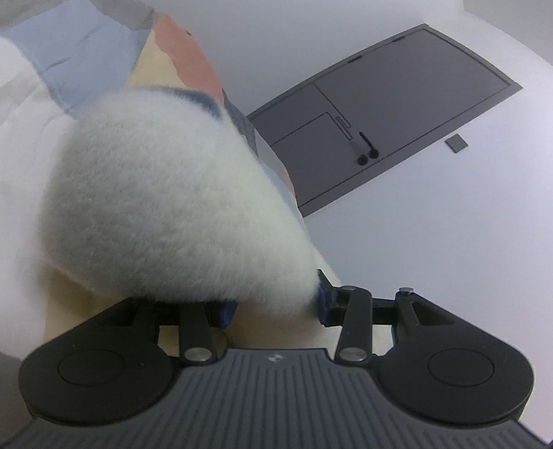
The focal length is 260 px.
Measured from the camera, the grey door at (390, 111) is 135.3cm away.
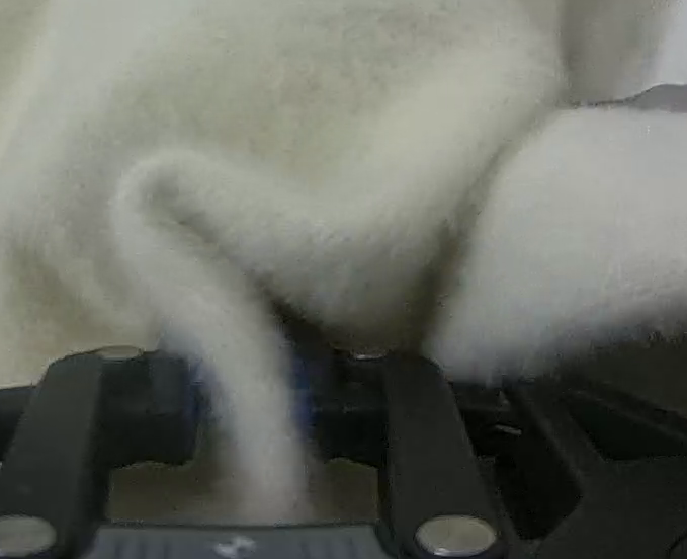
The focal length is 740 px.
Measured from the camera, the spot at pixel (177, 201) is 10.5cm away.
